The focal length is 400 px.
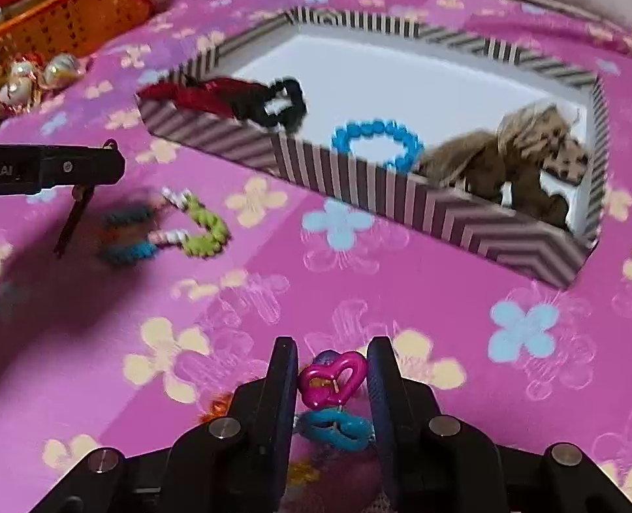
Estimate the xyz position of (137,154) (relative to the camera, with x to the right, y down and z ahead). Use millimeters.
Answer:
(-142, -80, 290)

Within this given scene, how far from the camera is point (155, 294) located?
20.2 centimetres

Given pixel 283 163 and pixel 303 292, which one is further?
pixel 283 163

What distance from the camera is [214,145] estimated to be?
10.28 inches

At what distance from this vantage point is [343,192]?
0.224 metres

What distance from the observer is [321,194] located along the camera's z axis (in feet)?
0.784

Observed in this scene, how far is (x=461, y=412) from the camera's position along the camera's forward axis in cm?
15.0

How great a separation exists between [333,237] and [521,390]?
124 millimetres

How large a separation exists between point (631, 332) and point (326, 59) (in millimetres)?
344

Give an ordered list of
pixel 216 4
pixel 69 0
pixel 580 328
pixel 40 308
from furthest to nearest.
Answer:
pixel 216 4
pixel 69 0
pixel 40 308
pixel 580 328

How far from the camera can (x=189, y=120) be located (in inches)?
10.06

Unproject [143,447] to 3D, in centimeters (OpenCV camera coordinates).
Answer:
(-7.5, 8.3, 15.0)

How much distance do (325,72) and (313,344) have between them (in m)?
0.264

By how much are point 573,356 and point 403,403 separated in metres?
0.126

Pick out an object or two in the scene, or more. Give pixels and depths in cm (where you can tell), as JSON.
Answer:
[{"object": "pink heart charm", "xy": [333, 379]}, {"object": "blue heart", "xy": [333, 428], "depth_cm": 12.4}]

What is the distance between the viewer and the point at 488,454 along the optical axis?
6.3 cm

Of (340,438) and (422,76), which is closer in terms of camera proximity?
(340,438)

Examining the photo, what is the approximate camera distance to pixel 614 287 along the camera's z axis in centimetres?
17.7
